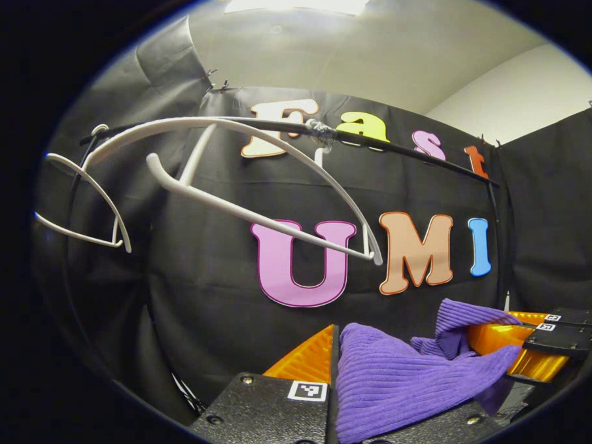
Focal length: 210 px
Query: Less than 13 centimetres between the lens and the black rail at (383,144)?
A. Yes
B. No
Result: B.
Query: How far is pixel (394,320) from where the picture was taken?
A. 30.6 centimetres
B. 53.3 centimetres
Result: B.
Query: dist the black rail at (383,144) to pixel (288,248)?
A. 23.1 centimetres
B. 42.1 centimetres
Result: B.
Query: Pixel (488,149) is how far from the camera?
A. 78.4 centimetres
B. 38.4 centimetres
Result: A.
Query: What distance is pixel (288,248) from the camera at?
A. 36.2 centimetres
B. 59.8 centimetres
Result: B.
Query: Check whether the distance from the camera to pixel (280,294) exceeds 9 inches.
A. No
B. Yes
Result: B.
